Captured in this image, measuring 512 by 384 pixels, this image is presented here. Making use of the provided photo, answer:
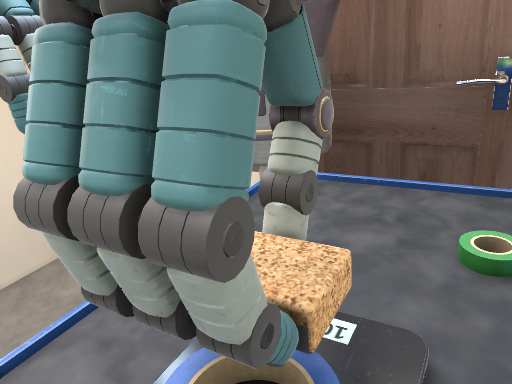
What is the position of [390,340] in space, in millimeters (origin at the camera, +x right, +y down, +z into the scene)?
(102, 113, 302)

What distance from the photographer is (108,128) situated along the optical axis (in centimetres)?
13.7

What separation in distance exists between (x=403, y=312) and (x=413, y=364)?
0.081 metres

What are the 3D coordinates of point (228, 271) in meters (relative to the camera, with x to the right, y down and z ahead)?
(-0.009, 0.025, 0.126)

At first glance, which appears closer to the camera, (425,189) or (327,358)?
(327,358)

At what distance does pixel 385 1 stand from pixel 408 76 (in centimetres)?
24.1

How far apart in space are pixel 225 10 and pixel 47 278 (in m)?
2.585

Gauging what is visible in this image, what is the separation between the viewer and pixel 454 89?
122.0 cm

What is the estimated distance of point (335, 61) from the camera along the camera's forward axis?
54.09 inches

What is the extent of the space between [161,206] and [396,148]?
135.8 cm

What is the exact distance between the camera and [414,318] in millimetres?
347

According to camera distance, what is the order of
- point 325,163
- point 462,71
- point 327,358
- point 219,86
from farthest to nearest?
point 325,163, point 462,71, point 327,358, point 219,86

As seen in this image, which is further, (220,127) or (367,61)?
(367,61)

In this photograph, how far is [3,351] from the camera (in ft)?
5.832

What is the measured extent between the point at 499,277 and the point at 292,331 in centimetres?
30.3

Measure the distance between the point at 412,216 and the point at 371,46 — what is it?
3.088 ft

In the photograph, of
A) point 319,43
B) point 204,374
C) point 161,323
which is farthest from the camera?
point 319,43

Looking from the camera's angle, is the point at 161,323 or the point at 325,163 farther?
the point at 325,163

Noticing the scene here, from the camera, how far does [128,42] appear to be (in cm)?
13.3

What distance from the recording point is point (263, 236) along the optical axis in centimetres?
26.1

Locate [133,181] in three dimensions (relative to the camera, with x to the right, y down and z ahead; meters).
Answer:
(-0.042, -0.004, 0.137)

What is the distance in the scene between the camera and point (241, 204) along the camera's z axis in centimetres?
12.8

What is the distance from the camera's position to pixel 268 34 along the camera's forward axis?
0.713 feet
